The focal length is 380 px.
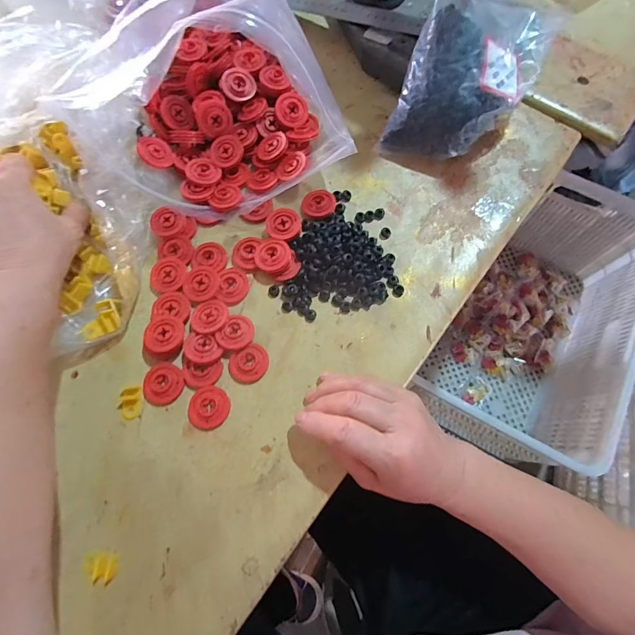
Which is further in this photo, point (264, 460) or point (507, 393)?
point (507, 393)

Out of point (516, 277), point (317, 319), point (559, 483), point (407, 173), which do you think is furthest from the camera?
point (516, 277)

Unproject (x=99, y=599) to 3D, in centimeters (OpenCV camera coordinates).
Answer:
(-15.3, 19.9, 28.4)

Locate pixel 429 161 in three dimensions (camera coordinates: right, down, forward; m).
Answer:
(0.115, -0.161, 0.385)

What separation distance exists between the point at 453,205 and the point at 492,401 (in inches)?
31.59

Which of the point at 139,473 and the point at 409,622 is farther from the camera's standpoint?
the point at 409,622

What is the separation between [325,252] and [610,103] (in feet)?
1.175

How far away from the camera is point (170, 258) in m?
0.357

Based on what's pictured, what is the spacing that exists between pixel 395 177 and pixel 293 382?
8.91 inches

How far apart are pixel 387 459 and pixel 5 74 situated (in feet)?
1.336

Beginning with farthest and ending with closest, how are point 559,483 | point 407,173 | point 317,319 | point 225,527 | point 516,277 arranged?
point 516,277 → point 559,483 → point 407,173 → point 317,319 → point 225,527

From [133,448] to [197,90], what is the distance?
0.338 meters

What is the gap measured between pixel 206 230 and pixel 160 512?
24.3cm

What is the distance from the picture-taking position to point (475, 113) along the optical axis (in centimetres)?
34.2

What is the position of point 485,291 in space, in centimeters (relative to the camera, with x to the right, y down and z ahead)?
(48.6, -7.6, 108.4)

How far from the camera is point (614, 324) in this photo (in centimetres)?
86.0

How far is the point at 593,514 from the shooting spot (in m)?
0.311

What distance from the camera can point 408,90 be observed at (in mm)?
353

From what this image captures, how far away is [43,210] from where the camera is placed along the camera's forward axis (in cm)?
31.4

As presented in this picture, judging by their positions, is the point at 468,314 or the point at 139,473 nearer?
the point at 139,473

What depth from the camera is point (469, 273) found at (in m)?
0.345

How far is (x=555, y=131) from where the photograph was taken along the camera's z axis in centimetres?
38.8

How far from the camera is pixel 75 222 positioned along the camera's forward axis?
0.349 meters
